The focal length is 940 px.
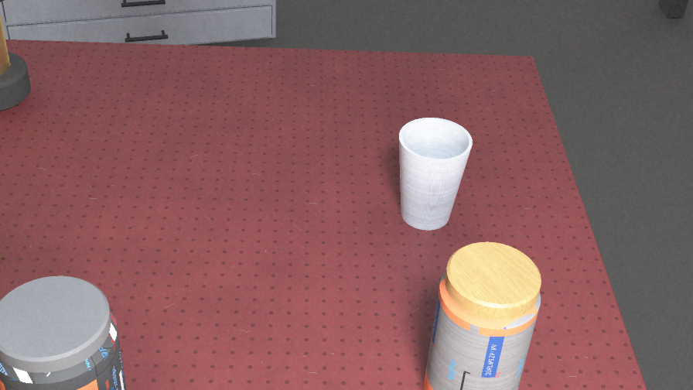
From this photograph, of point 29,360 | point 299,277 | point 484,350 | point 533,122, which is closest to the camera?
point 29,360

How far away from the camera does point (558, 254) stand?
88.8 centimetres

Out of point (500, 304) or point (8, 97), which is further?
point (8, 97)

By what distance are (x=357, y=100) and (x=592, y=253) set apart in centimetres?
32.8

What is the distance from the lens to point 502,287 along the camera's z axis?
0.66m

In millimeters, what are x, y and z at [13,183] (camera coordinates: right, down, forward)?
(-327, -11, 925)

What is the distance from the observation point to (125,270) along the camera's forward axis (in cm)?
84.0

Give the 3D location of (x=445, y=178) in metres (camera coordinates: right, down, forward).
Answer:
(0.090, -0.015, 0.856)

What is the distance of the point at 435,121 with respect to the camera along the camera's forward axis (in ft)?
2.92

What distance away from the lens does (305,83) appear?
109.3 cm

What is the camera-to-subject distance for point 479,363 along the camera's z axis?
675 mm

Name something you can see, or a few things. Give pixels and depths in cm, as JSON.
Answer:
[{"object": "cup", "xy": [430, 176], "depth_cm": 85.3}, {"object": "jar", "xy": [59, 337], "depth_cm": 63.1}]

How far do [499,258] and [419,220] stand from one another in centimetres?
22.3

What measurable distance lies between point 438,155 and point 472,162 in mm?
94

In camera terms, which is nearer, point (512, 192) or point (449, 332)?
point (449, 332)

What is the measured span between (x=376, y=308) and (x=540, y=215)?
213mm

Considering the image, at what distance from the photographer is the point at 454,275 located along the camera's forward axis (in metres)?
0.66

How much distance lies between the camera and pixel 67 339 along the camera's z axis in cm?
63.0
